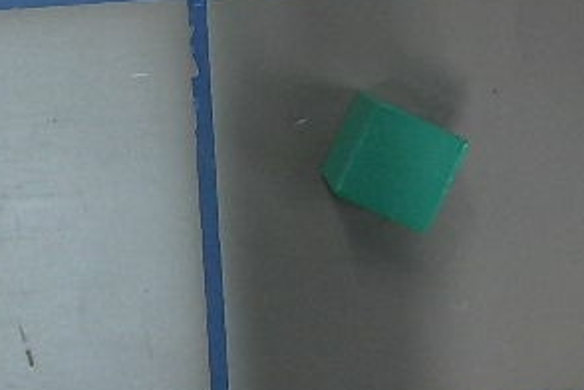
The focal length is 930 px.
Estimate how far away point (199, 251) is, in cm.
49.7
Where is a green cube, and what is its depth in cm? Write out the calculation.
Position in the image: (392, 164)
Opposite edges: (372, 209), (414, 115)
Apparent size = sqrt((414 - 372)^2 + (209 - 115)^2) = 103 px
True size: about 5.0 cm
Distance = focal length * true size / apparent size = 930 * 5.0 / 103 = 45.1 cm
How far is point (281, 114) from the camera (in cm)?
48.4
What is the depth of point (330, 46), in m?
0.477
